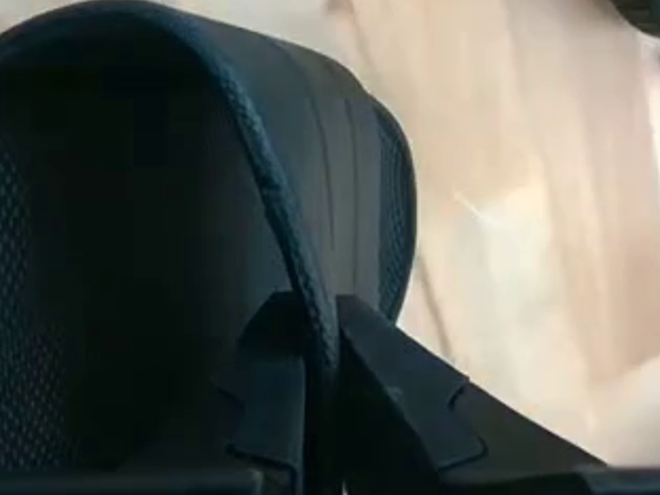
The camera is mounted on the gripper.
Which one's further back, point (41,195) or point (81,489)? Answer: Point (41,195)
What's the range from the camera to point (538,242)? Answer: 0.244 m
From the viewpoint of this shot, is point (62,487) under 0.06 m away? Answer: Yes
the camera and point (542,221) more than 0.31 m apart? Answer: No
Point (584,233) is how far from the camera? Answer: 0.250 m
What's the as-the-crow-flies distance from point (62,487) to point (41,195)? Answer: 0.096 m
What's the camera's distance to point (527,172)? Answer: 0.231 m
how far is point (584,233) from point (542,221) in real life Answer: 0.019 m
